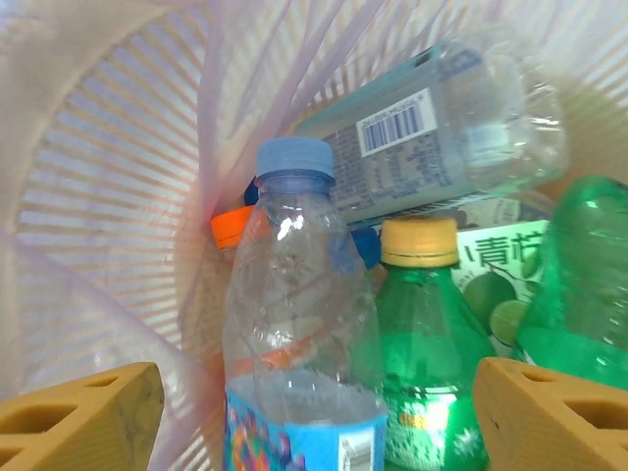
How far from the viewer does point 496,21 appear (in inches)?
5.47

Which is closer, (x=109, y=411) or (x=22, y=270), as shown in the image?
(x=109, y=411)

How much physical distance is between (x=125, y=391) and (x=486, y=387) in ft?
0.258

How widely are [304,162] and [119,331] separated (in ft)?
0.300

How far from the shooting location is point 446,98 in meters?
0.146

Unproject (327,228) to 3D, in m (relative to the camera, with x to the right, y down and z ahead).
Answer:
(0.007, -0.003, 0.153)

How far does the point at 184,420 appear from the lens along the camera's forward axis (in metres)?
0.154

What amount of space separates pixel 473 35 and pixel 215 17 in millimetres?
94

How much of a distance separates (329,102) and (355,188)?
0.140ft

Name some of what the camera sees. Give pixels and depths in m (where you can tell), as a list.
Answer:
- green bottle (427, 339): 0.148 m
- crinkled clear plastic bottle (299, 294)

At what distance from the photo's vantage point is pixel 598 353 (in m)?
0.127

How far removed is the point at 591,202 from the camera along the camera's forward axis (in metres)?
0.134

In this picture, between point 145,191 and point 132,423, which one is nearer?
point 132,423

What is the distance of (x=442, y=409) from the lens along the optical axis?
5.49 inches

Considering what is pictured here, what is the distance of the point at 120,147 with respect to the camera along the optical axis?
4.83 inches

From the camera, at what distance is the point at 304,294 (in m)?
0.142

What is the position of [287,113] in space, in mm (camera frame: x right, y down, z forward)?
(-10, -55, 174)

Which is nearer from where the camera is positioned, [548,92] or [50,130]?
[50,130]
